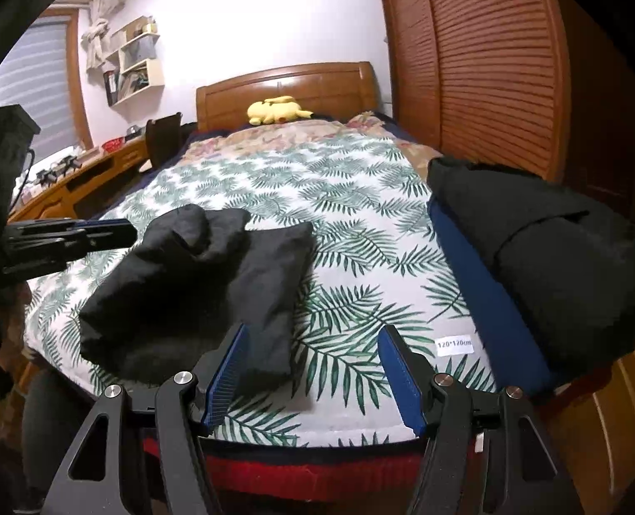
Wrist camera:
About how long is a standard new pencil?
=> About 19 centimetres
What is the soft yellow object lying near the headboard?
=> It looks like a yellow plush toy.
quick check: the folded dark garment at 203,286 or the bed at 302,406 closer to cam?
=> Of the folded dark garment at 203,286 and the bed at 302,406, the one in front from the camera's view is the bed.
For this image, is the point at 438,333 less than 10cm away from the camera? Answer yes or no.
=> No
closest to cam between the yellow plush toy at 275,110 and the palm-leaf sheet at 341,244?
=> Looking at the yellow plush toy at 275,110 and the palm-leaf sheet at 341,244, the camera sits closer to the palm-leaf sheet.
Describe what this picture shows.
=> A robot's black grippers with blue pads reach toward a bed with a leaf-patterned sheet and dark cloth on it, in a bedroom with wooden furniture.
